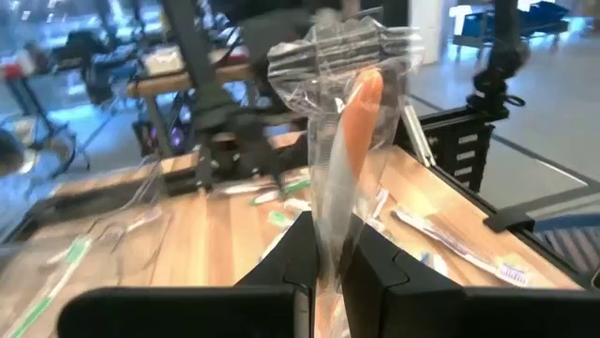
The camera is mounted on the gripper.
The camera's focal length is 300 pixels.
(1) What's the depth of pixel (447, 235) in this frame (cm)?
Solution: 40.1
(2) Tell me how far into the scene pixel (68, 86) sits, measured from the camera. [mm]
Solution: 3393
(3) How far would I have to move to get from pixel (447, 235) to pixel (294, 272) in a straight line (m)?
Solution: 0.396
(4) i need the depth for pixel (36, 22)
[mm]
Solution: 3285
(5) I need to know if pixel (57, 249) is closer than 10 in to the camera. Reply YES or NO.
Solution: NO.
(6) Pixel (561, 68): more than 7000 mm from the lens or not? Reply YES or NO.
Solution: NO.
